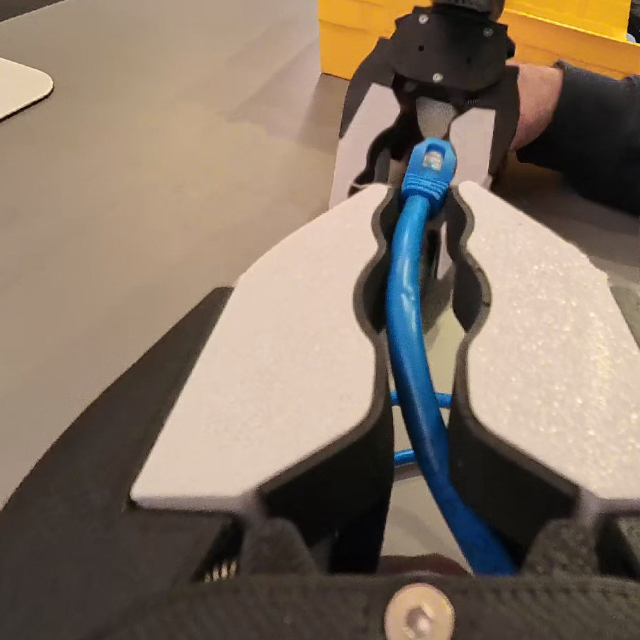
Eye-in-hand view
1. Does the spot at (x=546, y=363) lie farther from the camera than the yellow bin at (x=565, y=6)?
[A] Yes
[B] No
B
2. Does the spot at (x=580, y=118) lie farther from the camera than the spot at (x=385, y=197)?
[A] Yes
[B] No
A
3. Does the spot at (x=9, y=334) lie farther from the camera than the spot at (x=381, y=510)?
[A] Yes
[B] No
A
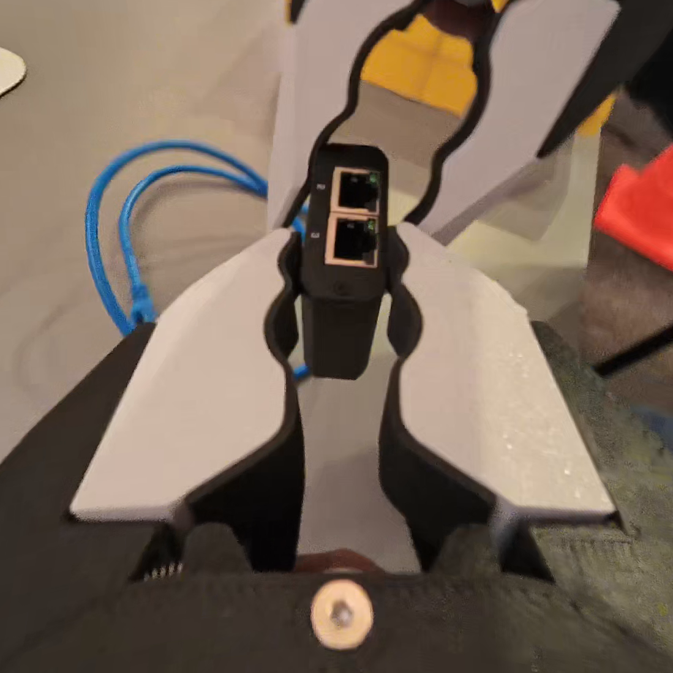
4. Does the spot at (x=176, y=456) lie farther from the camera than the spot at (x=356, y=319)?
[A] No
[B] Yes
A
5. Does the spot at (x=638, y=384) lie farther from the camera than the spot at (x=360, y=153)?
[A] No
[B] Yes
B
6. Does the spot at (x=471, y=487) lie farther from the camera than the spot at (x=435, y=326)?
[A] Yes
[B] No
B
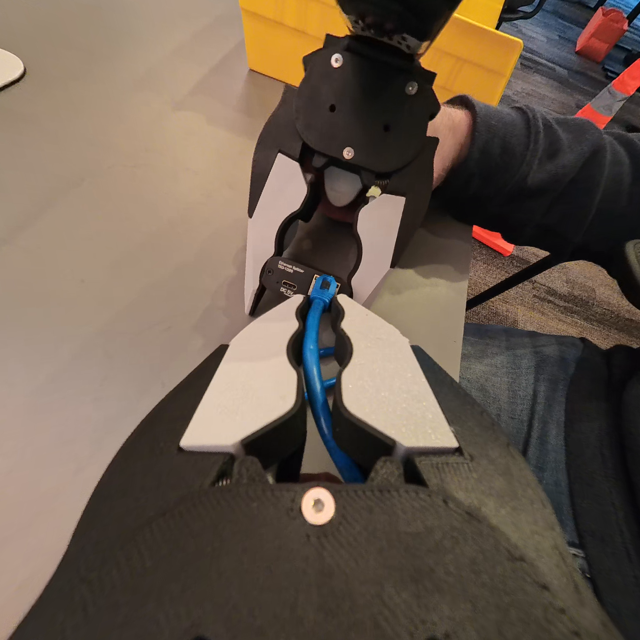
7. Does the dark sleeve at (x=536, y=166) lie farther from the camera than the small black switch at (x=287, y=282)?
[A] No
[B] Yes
B
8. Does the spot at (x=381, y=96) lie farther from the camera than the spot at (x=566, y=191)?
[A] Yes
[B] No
B
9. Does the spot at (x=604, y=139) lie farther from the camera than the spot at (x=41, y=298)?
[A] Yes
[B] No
A
